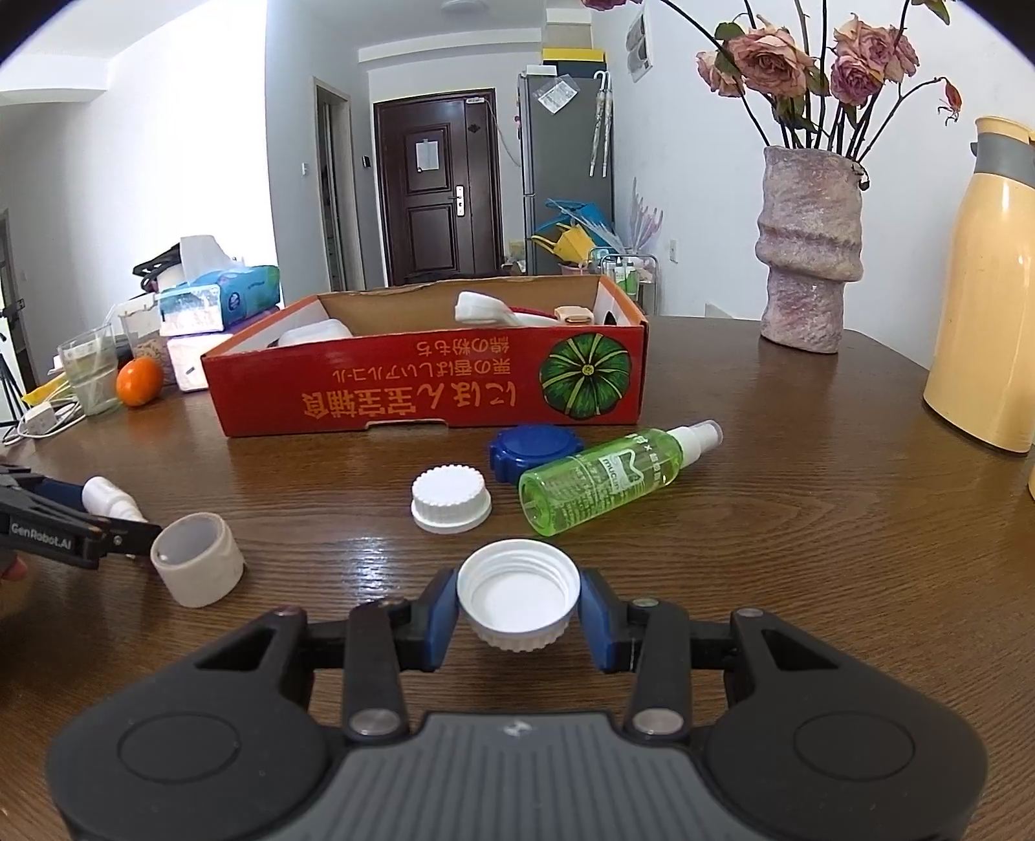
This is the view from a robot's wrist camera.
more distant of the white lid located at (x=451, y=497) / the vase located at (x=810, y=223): The vase.
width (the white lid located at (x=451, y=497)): 0.038m.
